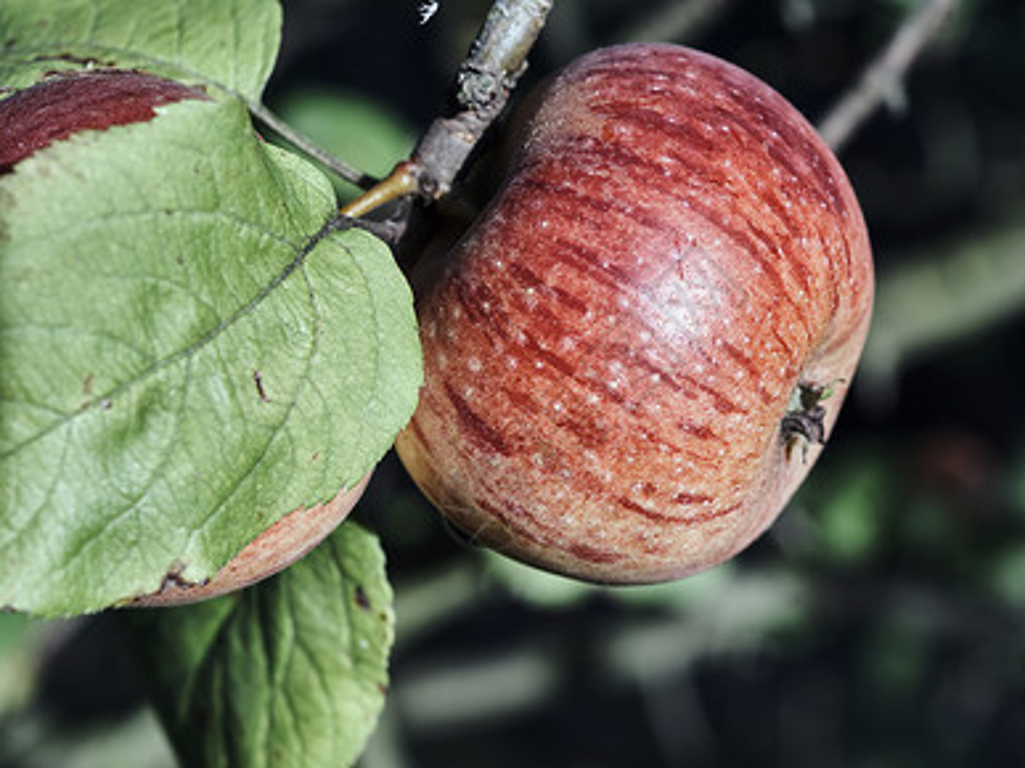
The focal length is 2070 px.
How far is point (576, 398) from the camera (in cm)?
27.1
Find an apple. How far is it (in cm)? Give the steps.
Position in the image: (642, 321)
Endpoints: (541, 565), (742, 72)
Size in the image = √((742 - 541)² + (565 - 72)²) = 532 px
Physical size ≈ 7.1 cm
Distance from the camera = focal length × physical size / size in the image = 2070 × 7.1 / 532 = 27.6 cm
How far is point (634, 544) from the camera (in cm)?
28.1
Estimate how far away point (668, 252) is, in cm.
27.2
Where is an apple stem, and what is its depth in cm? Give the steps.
Position in the image: (311, 149)
Endpoints: (250, 107), (372, 186)
Size in the image = √((372 - 250)² + (186 - 107)²) = 145 px
Physical size ≈ 2.1 cm
Distance from the camera = focal length × physical size / size in the image = 2070 × 2.1 / 145 = 30.0 cm
